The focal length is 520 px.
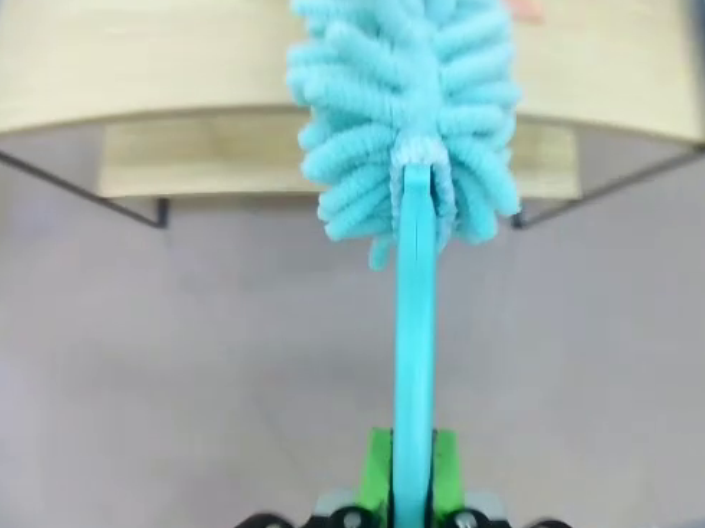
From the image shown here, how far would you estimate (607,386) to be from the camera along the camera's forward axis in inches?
21.94

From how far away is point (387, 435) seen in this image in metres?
0.127

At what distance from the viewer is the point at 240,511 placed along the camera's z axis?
538 mm

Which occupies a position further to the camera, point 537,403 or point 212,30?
point 537,403

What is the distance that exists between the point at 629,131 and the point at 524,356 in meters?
0.374

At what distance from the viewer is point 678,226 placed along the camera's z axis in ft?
1.881

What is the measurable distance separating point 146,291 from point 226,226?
0.117 meters

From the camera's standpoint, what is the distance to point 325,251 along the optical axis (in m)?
0.560

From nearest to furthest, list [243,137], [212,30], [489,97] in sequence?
1. [489,97]
2. [212,30]
3. [243,137]

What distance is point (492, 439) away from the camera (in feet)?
1.804

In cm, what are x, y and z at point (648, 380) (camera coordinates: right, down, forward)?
(36.6, 13.9, 55.9)

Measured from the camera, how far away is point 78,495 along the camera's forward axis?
0.532 m

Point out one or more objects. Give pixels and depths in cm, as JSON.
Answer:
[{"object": "duster", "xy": [407, 79], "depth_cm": 12.9}]

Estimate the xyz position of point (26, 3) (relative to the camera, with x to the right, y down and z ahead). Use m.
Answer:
(-0.177, -0.145, 0.219)

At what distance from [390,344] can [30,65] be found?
0.438 m

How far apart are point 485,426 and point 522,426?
1.79 inches

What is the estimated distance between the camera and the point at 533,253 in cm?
56.5

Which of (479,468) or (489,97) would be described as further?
(479,468)
